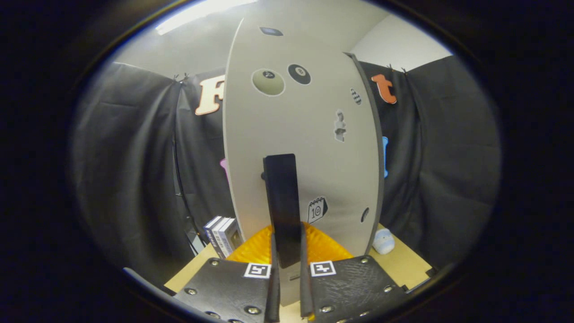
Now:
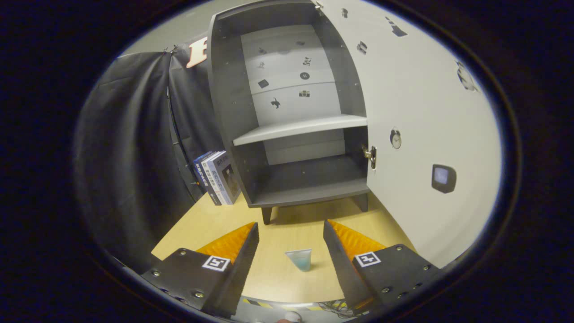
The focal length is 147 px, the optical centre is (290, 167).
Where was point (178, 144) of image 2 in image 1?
[181, 196]
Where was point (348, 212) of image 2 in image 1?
hidden
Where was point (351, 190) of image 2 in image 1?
hidden
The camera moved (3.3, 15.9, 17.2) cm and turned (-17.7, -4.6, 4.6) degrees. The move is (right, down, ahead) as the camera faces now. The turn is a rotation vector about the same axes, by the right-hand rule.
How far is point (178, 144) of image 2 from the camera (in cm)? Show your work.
Same point in image 1: (181, 196)
Lens distortion: too large to triangulate
Depth by eye ~ 68.9 cm
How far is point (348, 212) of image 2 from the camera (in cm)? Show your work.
Same point in image 1: hidden, so can't triangulate
Depth by eye ~ 41.7 cm
